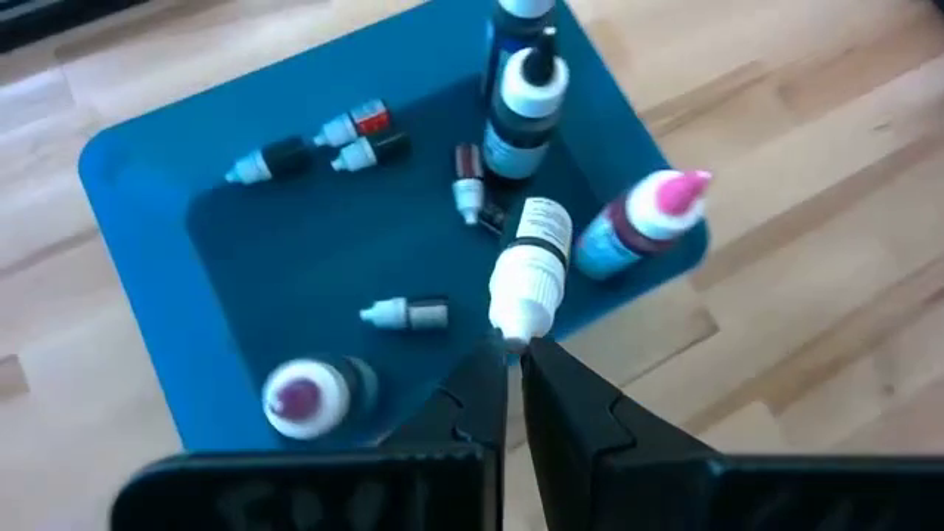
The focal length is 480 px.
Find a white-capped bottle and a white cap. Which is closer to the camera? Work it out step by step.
White-capped bottle: at (536, 75), depth: about 21.2 cm
White cap: at (306, 370), depth: about 18.0 cm
Depths: 18.0 < 21.2
Answer: white cap
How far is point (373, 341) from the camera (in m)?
0.277
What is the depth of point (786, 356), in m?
0.296
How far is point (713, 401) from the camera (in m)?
0.286
